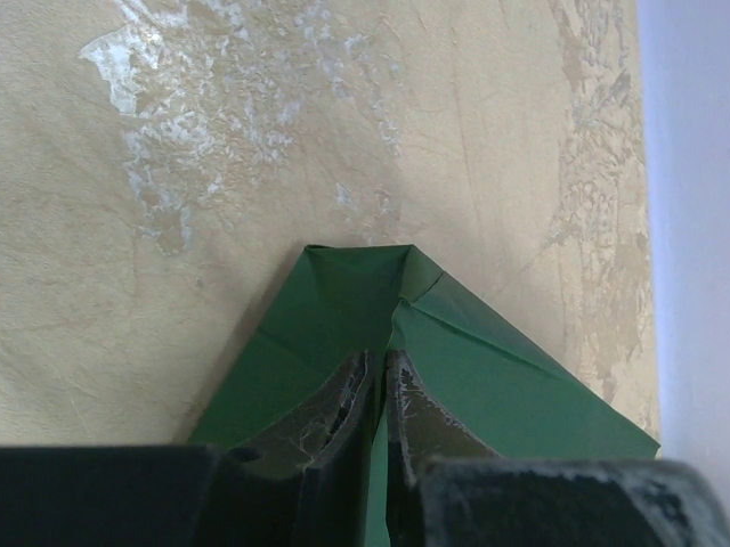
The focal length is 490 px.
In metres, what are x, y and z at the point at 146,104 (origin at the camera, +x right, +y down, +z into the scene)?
(-0.073, -0.057, 0.171)

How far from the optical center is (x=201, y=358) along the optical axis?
199 millimetres

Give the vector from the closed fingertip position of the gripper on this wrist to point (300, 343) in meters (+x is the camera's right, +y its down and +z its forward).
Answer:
(-0.030, 0.002, 0.049)

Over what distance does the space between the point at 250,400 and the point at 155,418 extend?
3.6 cm

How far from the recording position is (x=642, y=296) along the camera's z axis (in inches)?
15.82

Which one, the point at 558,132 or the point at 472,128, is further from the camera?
the point at 558,132

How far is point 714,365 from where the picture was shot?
0.418 metres

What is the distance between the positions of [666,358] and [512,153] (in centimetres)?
30.9

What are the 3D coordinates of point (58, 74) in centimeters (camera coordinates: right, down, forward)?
(-9.3, -6.0, 15.7)

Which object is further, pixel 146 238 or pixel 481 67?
pixel 481 67

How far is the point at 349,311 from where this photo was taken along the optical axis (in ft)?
0.656

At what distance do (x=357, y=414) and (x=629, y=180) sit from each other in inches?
13.39

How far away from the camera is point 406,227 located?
0.243 metres

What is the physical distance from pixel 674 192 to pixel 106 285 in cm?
39.9

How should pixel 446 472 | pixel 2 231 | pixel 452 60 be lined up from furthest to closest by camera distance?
1. pixel 452 60
2. pixel 2 231
3. pixel 446 472

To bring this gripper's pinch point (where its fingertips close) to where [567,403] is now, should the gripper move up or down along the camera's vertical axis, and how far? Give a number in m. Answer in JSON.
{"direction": "down", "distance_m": 0.037}

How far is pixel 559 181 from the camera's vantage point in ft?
1.000

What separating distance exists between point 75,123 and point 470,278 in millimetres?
195

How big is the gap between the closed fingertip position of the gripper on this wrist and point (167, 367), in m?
0.092

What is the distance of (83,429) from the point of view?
0.180 meters

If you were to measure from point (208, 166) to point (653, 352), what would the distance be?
0.427 meters

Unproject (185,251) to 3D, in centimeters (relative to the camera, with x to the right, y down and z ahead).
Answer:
(-6.6, -0.8, 18.8)

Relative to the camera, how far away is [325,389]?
0.108 m

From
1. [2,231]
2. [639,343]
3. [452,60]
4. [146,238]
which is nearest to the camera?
[2,231]

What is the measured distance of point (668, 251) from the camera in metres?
0.401

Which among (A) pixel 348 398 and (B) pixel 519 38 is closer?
(A) pixel 348 398

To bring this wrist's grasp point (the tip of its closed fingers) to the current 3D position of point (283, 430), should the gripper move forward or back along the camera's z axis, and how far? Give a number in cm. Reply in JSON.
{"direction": "back", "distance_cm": 6.3}
